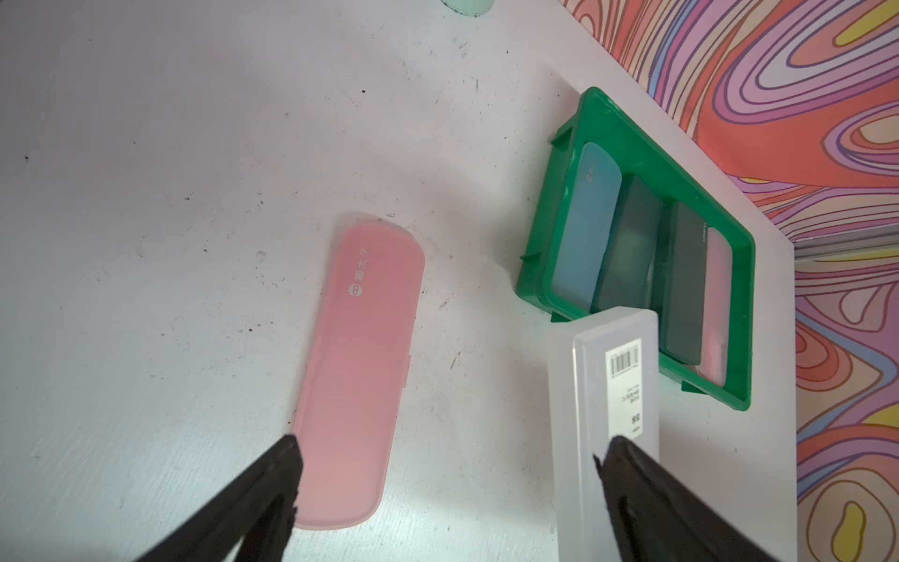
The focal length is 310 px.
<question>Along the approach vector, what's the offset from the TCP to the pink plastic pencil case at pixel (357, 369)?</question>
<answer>12.2 cm from the fingertips.</answer>
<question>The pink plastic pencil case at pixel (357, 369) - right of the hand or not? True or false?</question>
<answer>False.</answer>
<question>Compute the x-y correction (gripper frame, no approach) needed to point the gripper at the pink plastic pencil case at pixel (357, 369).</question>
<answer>The gripper should go 7.1 cm to the left and 8.0 cm down.</answer>
